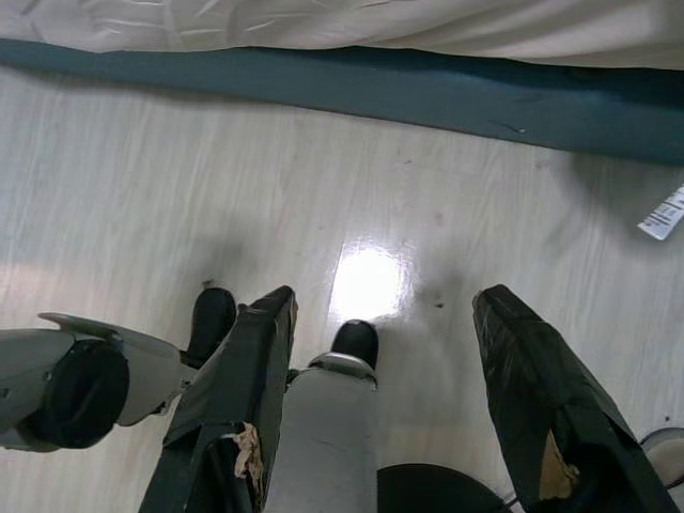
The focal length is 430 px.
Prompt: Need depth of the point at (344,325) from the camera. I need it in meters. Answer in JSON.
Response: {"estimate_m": 0.646}

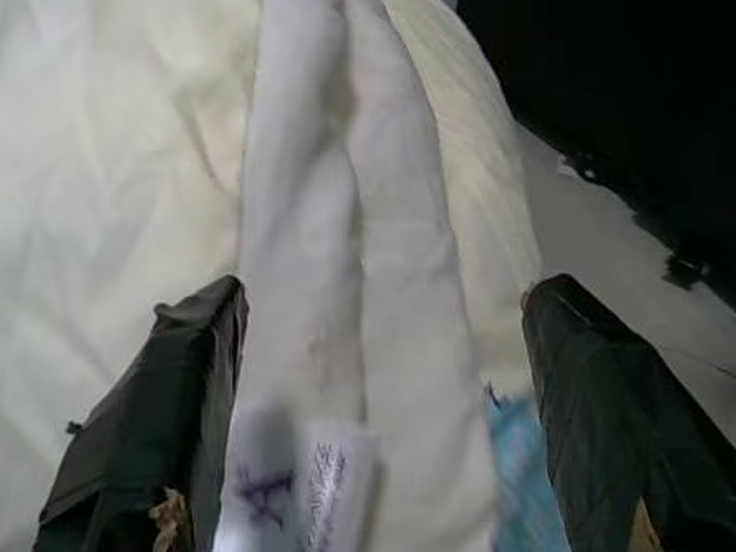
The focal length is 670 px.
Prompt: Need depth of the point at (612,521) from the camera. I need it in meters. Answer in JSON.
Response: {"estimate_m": 0.082}

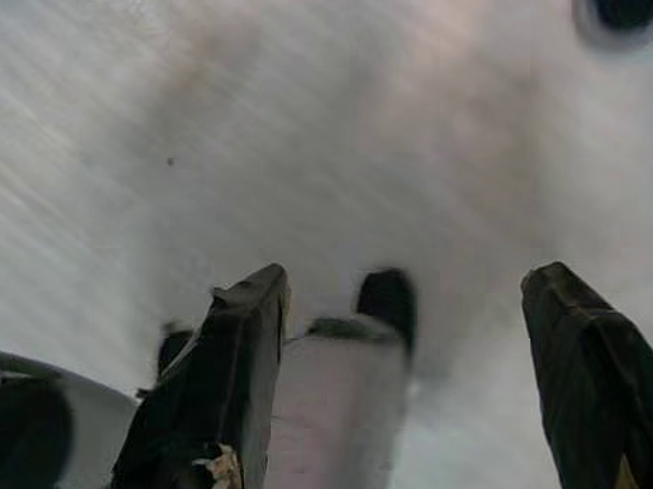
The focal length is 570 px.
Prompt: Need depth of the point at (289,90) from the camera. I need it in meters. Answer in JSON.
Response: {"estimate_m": 0.617}

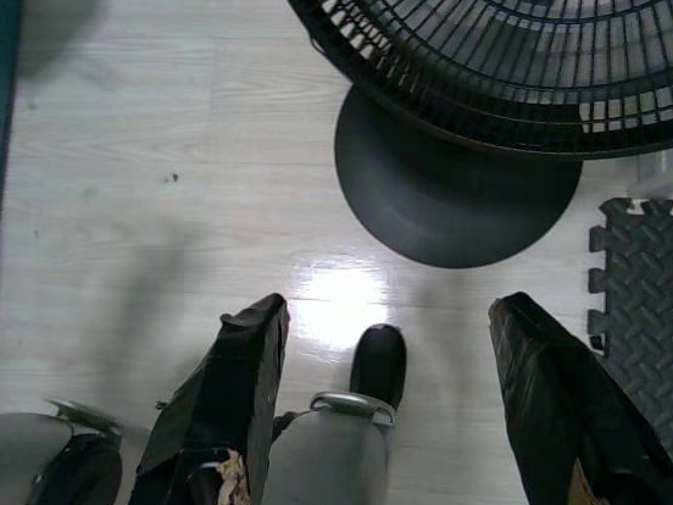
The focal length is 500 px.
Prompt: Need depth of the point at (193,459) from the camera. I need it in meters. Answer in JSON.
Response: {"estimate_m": 0.062}

